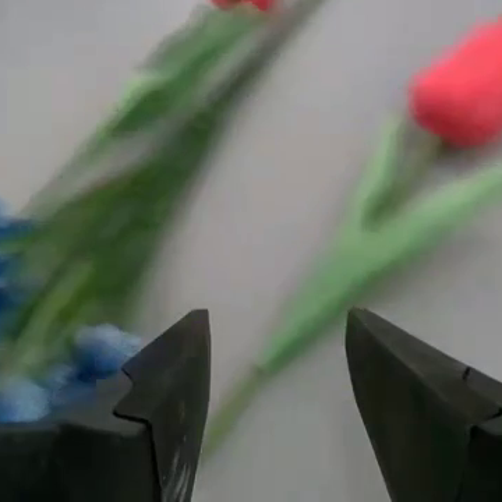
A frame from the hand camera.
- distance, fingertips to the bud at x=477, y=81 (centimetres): 11
